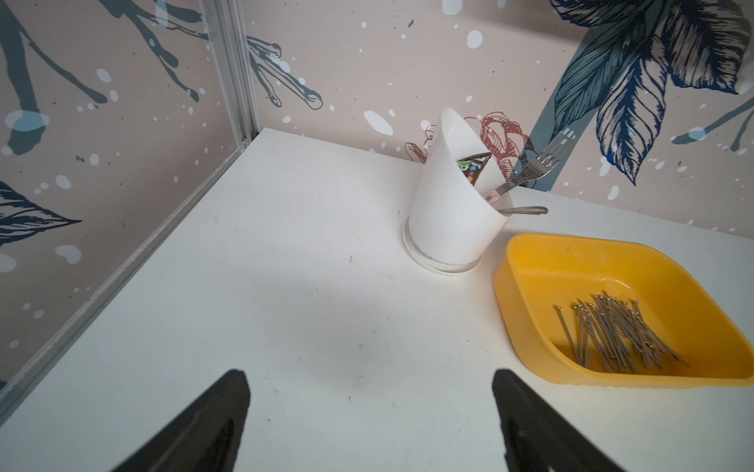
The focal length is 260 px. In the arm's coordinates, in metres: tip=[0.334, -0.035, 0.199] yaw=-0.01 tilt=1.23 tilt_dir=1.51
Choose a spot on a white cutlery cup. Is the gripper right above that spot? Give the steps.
White cutlery cup: pixel (453, 221)
Going straight down, the gripper lands at: (343, 449)
Offset right in the image ≈ 0.098 m
Offset up in the image ≈ 0.174 m
Image right, in the arm's axes = (cos(yaw), sin(yaw)) = (cos(-0.01), sin(-0.01)) = (1.000, -0.010)
Image up, in the arm's axes = (-sin(yaw), cos(yaw)) = (0.010, 1.000)
Move = offset right * image right + offset up * image up = 0.098 * (1.000, -0.010) + 0.174 * (0.010, 1.000) = (0.100, 0.173) m
Target = tip + move = (0.334, -0.035) + (0.100, 0.173) = (0.434, 0.138) m
Length of the move = sqrt(0.100^2 + 0.173^2) = 0.200 m
Lined up (within 0.02 m)? 0.200 >= 0.02, so no
